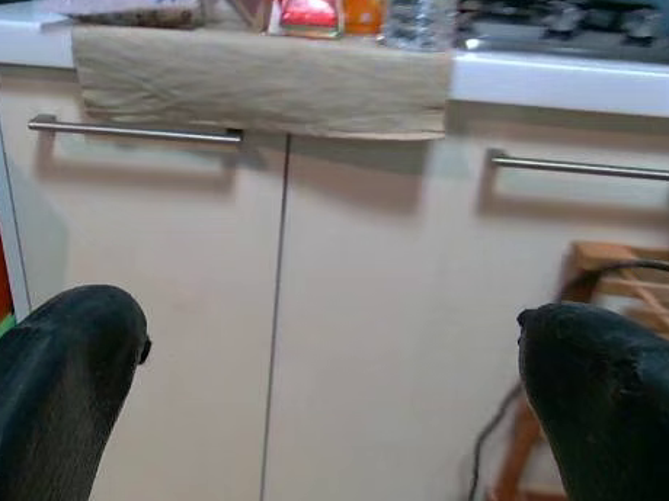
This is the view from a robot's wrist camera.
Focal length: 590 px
the depth at the surface at <313, 205>?
1. 2632 mm
2. 1261 mm
3. 604 mm

3

Could you estimate how far the cream cabinet doors located at <266, 340> is from the camera?
1. 468 mm
2. 679 mm

2

Where along the depth axis is the surface at <348, 151>, counting from the camera?
1. 1253 mm
2. 575 mm
3. 264 mm

2

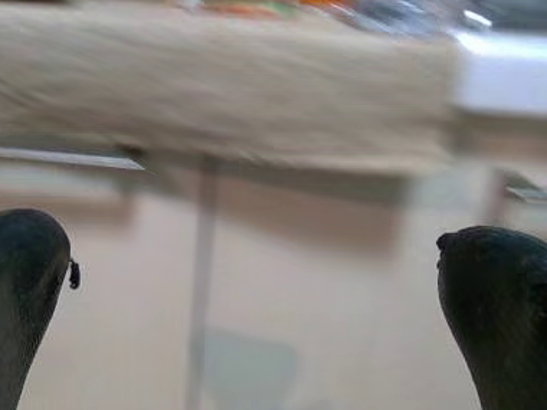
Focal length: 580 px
the depth at the cream cabinet doors located at <206, 324>?
1. 294 mm
2. 1043 mm
3. 448 mm
4. 684 mm

3

Could you estimate how far the surface at <389, 87> is from the camera?
1. 1215 mm
2. 519 mm
3. 340 mm
4. 795 mm

3

Where along the depth axis is the surface at <504, 249>, counting from the camera?
1. 90 mm
2. 169 mm
3. 48 mm

1

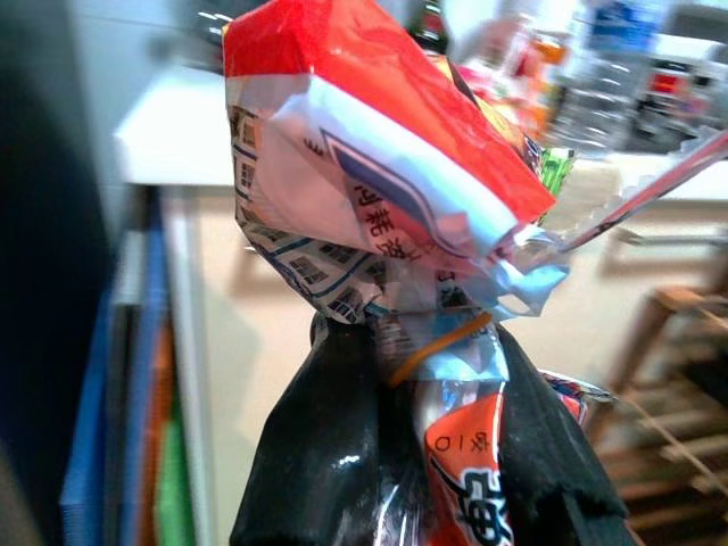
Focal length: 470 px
the depth at the bag located at <377, 204>?
1. 43 mm
2. 30 mm
3. 60 mm
4. 85 mm

3

Could you estimate how far the surface at <306, 288> is from the camera?
1. 108 mm
2. 77 mm
3. 215 mm
4. 153 mm

2

Where along the depth axis is the surface at <402, 364>, counting from the camera?
1. 68 mm
2. 99 mm
3. 46 mm

1

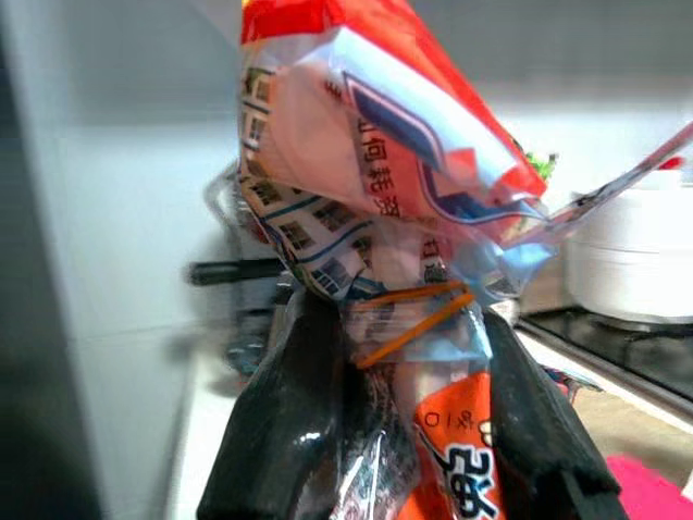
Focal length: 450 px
the depth at the surface at <381, 431>?
1. 129 mm
2. 68 mm
3. 36 mm
4. 19 mm

2

Could you estimate how far the surface at <468, 288> is from the camera?
1. 66 mm
2. 317 mm
3. 692 mm
4. 145 mm

1

Where along the depth axis is the bag located at <373, 207>, counting from the camera?
1. 63 mm
2. 117 mm
3. 220 mm
4. 411 mm

1

